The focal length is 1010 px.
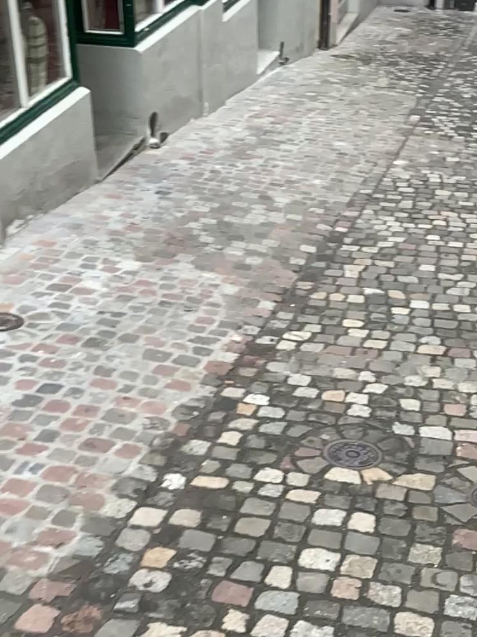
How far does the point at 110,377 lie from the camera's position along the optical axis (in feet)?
11.8

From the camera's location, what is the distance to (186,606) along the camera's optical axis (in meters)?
2.46

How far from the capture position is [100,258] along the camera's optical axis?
472cm

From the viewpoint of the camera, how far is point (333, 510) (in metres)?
2.85

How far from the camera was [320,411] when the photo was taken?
343 cm

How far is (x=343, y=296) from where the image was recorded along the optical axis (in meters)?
4.45

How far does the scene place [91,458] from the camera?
309 cm

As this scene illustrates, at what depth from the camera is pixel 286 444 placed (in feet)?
10.5

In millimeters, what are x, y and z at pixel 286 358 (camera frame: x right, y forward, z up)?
(183, 3837, -154)

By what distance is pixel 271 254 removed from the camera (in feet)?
16.2
